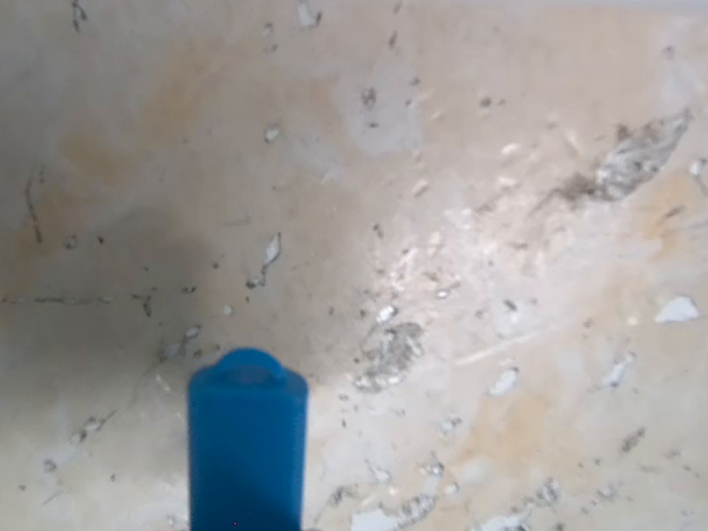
> Estimate depth: the blue usb flash drive @ (245, 474). [millimetres] Number only.
79
> Could you estimate how far pixel (682, 526) is from the camera, in millimetres? Number only.
147
> What is the depth value of pixel (97, 310), in millimetres? Number only.
106
> Estimate the distance that separates pixel (574, 114) and the blue usb flash drive @ (245, 474). [millimetres] Number only.
78
> I want to know how far pixel (574, 114) is from the camera. [millimetres] Number only.
107
